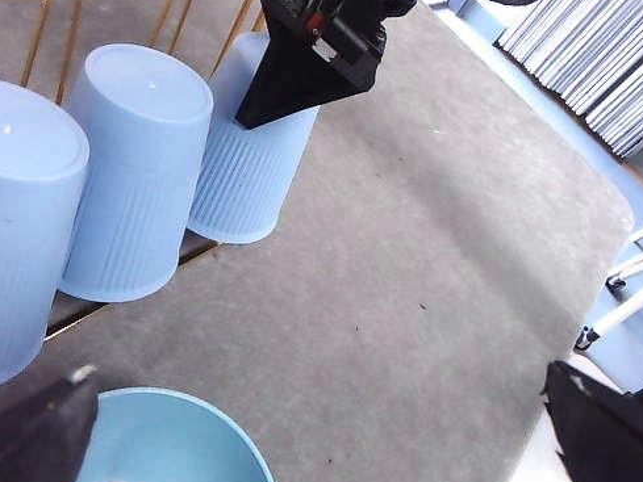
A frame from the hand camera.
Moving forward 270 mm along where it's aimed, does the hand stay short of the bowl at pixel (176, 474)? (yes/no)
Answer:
no
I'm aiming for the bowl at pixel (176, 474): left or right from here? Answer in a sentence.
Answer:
Measured against the claw, the bowl at pixel (176, 474) lies left.
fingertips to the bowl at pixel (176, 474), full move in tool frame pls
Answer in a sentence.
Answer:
In the end effector's own frame, reaching the bowl at pixel (176, 474) takes a move of 73 mm to the left, 140 mm down and 130 mm forward.
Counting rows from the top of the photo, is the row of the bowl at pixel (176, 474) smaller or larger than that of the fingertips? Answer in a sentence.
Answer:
The row number is larger for the bowl at pixel (176, 474).
